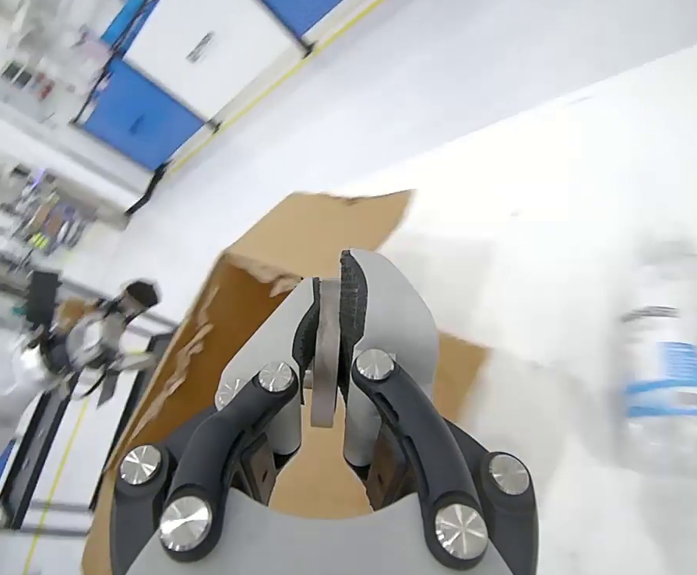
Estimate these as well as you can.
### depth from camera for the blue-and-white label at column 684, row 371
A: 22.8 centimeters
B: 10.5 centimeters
A: 22.8 centimeters

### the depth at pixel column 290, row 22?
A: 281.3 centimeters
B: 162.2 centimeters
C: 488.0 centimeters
A: 281.3 centimeters

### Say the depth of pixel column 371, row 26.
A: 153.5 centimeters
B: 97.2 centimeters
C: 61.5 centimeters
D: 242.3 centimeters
D: 242.3 centimeters

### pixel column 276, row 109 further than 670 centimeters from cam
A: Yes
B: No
B: No

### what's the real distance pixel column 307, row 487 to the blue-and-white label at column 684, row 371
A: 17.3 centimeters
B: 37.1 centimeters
B: 37.1 centimeters

